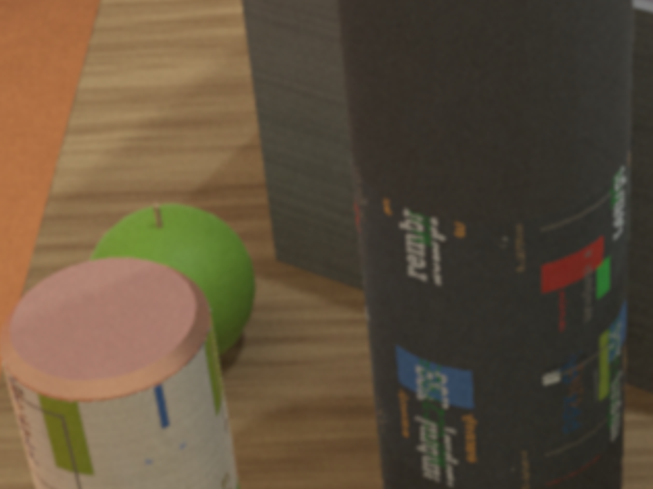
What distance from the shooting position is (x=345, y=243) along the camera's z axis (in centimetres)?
76.0

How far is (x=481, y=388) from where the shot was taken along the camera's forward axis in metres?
0.593

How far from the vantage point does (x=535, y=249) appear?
1.831 ft

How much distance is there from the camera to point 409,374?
60.5 cm
